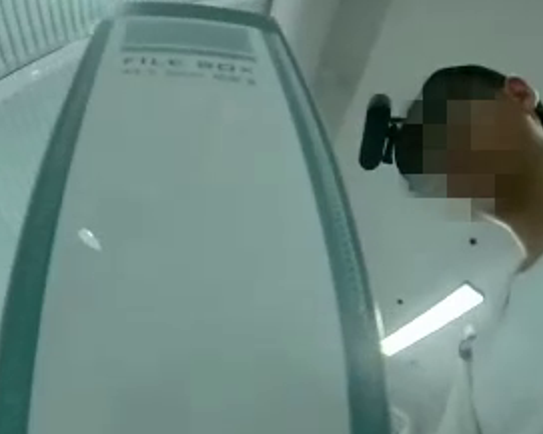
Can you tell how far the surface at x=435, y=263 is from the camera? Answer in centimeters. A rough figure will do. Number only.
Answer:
234
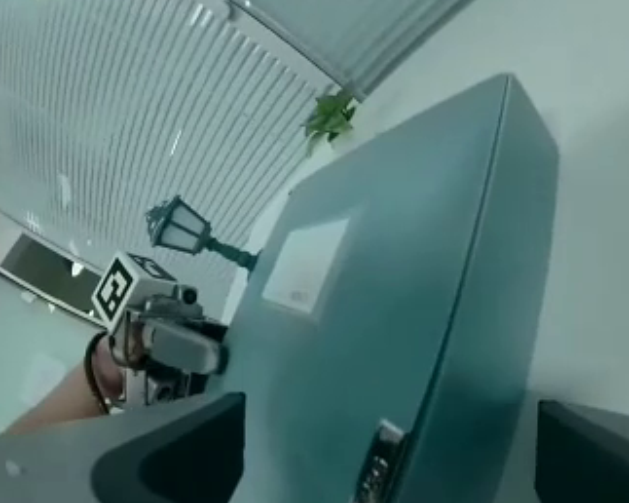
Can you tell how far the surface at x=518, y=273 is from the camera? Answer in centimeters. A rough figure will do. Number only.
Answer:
9
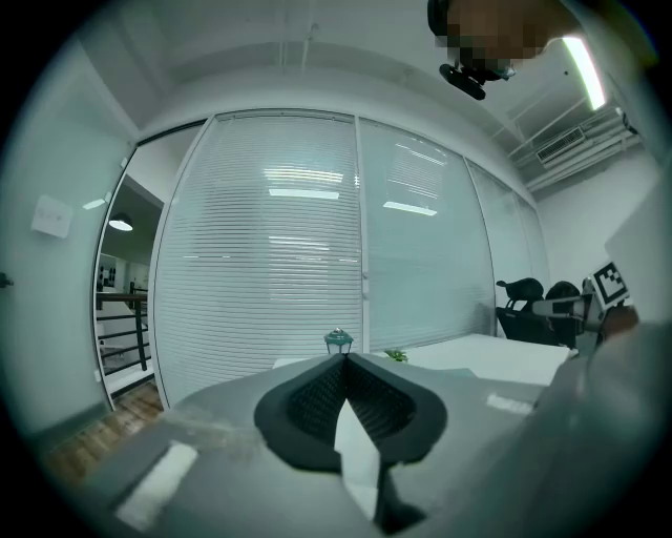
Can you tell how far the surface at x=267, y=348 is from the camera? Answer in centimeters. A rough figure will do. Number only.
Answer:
61
